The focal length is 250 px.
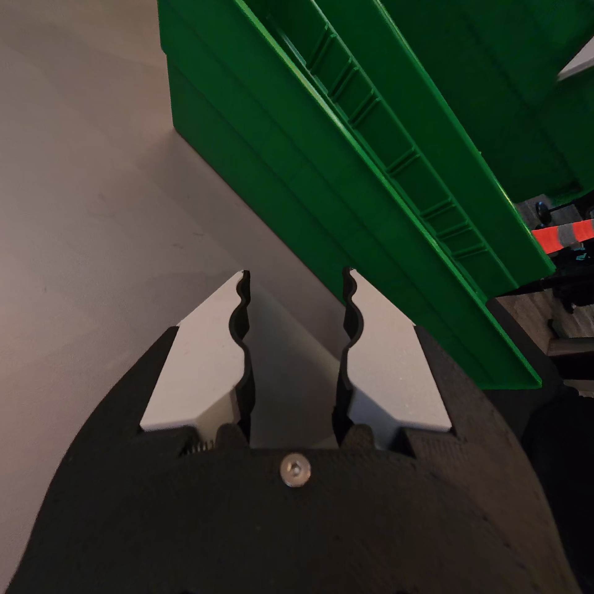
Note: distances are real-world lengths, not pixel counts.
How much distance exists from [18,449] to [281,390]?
5.16 inches

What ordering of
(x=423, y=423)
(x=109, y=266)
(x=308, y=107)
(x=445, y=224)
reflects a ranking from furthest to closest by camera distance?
(x=445, y=224) → (x=109, y=266) → (x=308, y=107) → (x=423, y=423)

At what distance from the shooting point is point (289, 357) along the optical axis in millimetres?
184

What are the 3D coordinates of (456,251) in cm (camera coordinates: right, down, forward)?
(13.4, -3.8, 21.0)

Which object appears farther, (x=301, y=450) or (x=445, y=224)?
(x=445, y=224)

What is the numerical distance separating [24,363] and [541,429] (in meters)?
0.482

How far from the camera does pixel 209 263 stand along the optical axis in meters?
0.170

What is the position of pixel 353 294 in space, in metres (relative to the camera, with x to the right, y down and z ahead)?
(0.024, -0.001, 0.108)

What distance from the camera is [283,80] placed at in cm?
10.3

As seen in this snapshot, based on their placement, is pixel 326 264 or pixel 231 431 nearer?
pixel 231 431

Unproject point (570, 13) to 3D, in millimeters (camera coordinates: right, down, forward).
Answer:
(193, -200, 176)

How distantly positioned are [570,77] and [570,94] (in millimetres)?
13

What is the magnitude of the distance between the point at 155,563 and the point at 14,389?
0.134 meters

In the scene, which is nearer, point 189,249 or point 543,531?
point 543,531

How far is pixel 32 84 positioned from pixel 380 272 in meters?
0.229

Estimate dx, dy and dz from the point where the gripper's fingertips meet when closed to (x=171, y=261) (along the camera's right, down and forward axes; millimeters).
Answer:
(-80, -7, 7)

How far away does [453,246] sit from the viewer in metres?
0.209

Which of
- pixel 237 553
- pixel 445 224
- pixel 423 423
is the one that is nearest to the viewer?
pixel 237 553

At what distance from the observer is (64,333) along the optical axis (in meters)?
0.128

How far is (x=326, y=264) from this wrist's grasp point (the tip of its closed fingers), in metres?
0.039

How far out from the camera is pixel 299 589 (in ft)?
0.119

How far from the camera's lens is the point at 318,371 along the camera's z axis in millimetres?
193

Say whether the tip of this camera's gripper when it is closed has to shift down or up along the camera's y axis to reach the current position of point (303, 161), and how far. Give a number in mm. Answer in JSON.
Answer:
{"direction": "up", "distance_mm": 53}

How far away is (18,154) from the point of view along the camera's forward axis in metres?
0.134

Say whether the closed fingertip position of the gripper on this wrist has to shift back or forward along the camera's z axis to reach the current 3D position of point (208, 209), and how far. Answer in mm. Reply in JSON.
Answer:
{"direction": "forward", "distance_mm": 25}

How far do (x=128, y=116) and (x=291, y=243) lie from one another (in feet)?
0.443

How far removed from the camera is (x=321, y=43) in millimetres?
163
